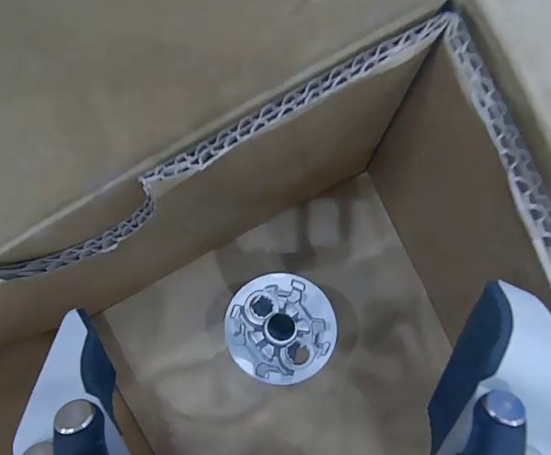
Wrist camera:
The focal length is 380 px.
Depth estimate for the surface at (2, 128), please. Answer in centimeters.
8.4 cm
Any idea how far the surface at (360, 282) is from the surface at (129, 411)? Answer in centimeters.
18.1 cm
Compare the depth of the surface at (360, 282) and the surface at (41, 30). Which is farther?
the surface at (360, 282)
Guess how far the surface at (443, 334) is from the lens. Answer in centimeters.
24.2 cm
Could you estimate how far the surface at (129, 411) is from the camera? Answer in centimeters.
25.8 cm
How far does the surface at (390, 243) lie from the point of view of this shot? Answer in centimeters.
24.9 cm
